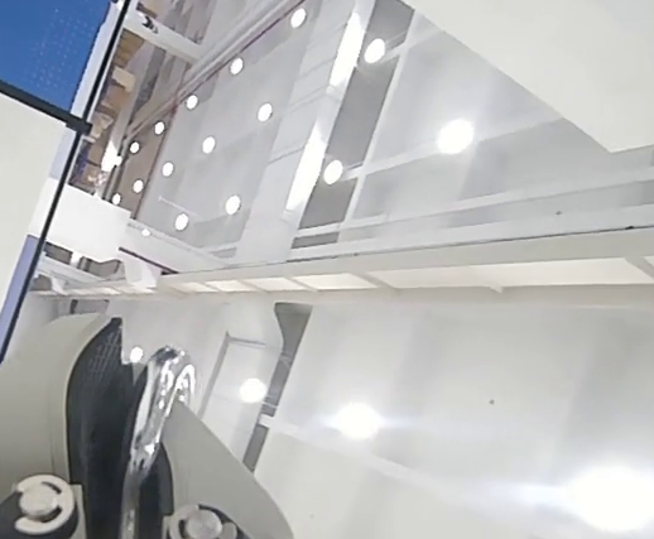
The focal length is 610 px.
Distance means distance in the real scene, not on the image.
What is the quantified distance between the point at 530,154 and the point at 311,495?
3.19m

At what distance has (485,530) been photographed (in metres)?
4.54

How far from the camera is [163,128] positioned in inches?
305.95

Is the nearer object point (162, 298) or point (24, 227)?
point (24, 227)

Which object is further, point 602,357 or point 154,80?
point 154,80

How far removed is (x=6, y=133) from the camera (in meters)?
2.71

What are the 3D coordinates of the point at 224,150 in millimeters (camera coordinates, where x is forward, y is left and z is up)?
(7594, 1223, 1439)

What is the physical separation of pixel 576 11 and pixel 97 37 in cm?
235.7

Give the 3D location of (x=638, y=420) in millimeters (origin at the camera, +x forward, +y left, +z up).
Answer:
(4535, -2015, -1016)

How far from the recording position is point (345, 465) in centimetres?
532.3

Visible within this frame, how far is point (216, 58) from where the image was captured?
7.73m

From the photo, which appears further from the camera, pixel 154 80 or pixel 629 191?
pixel 154 80

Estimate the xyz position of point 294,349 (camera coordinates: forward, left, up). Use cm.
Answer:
(628.5, 30.0, -79.2)

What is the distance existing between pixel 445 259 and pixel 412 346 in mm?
843

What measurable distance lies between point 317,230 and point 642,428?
307.9 centimetres

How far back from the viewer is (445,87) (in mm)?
5733

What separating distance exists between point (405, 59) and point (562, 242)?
2.33 meters

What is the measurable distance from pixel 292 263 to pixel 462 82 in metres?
1.98

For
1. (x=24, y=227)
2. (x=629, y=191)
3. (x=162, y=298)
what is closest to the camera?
(x=24, y=227)

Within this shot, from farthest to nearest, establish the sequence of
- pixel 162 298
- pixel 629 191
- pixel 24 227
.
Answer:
pixel 162 298, pixel 629 191, pixel 24 227

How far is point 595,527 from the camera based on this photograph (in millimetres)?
4362

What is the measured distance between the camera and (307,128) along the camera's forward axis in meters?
6.57

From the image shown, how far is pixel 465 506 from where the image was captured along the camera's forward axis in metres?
4.67
